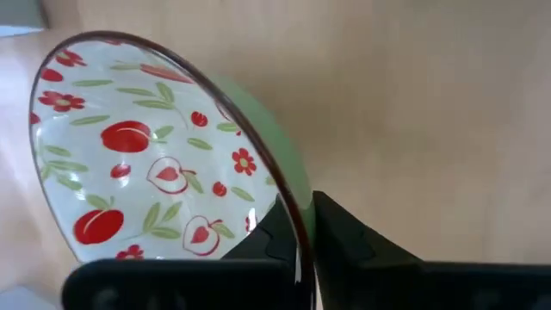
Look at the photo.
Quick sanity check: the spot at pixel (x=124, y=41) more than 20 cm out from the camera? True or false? false
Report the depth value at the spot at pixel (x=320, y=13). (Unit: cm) ~13 cm
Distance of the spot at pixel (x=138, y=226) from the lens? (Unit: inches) ~6 in
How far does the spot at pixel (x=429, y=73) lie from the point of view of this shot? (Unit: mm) ~127 mm
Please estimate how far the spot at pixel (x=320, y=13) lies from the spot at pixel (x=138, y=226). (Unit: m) ~0.14 m
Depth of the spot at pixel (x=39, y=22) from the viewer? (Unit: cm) ~16 cm
